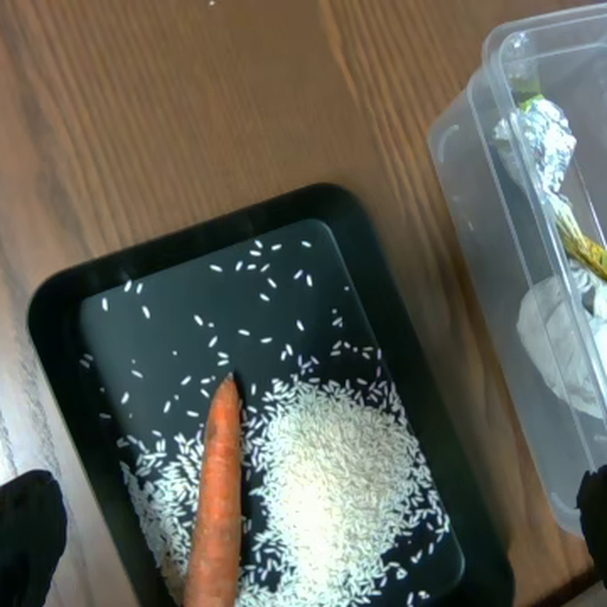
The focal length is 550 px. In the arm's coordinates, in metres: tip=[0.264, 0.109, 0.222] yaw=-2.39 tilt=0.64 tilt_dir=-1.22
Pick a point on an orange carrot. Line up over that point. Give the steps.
Orange carrot: pixel (216, 545)
Going straight down, the gripper lands at: (204, 408)
Gap right in the image ≈ 0.007 m
Gap up in the image ≈ -0.071 m
Image right, in the arm's axes = (cos(yaw), sin(yaw)) = (cos(-2.39), sin(-2.39)) = (-0.731, -0.683)
Image up, in the arm's axes = (-sin(yaw), cos(yaw)) = (0.683, -0.731)
Move = gap right × image right + gap up × image up = 0.007 × (-0.731, -0.683) + (-0.071) × (0.683, -0.731) = (-0.054, 0.047) m
Target = tip + move = (0.264, 0.109) + (-0.054, 0.047) = (0.210, 0.156) m
Length of the move = √((-0.054)² + 0.047²) = 0.072 m
Lined up to begin with (within 0.02 m)? 0.072 ≥ 0.02, so no
